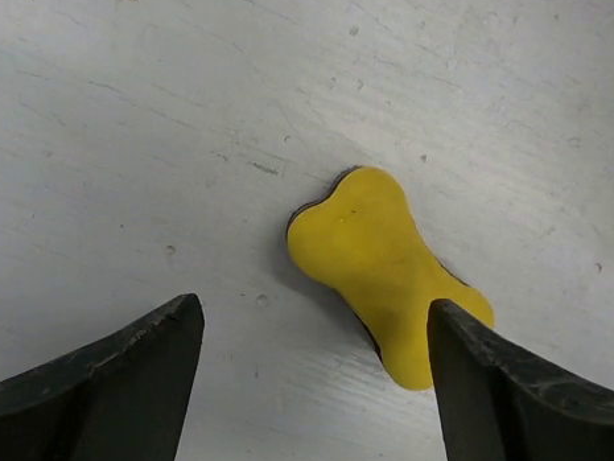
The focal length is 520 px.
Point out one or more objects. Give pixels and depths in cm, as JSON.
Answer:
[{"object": "yellow sponge eraser", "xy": [380, 270], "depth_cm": 16.3}]

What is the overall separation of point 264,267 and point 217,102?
0.06 metres

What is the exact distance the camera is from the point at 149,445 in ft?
0.37

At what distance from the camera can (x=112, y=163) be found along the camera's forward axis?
0.556 ft

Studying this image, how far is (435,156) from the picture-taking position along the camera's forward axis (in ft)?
0.58

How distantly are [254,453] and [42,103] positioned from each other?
137mm

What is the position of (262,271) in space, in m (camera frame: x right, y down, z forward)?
(-0.015, 0.014, 0.178)

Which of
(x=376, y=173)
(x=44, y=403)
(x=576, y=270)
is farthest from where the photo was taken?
(x=576, y=270)

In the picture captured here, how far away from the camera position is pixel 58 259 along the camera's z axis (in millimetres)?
172

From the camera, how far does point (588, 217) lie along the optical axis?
18.6cm

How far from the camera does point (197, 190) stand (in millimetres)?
173

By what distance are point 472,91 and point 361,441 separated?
132 millimetres

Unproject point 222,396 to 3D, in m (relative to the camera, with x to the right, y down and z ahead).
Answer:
(-0.030, 0.059, 0.182)

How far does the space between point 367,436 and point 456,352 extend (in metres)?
0.09

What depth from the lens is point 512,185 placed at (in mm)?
182

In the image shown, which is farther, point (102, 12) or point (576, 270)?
point (576, 270)

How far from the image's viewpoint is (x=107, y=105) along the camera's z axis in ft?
0.55

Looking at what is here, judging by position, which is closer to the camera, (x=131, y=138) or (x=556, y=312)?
(x=131, y=138)
